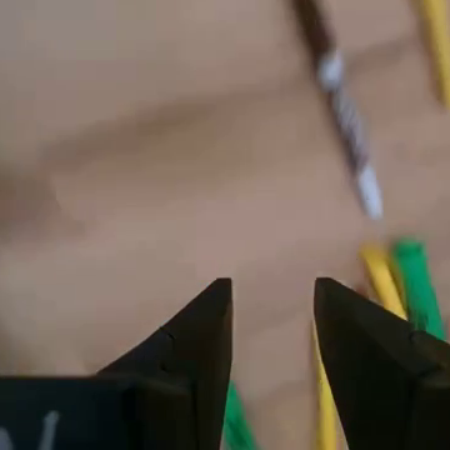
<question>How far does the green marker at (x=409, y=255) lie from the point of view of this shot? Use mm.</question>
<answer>241 millimeters</answer>
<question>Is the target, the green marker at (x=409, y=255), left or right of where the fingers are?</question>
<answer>right</answer>
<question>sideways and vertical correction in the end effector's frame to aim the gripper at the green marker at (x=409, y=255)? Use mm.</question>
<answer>91 millimeters right, then 42 millimeters down</answer>
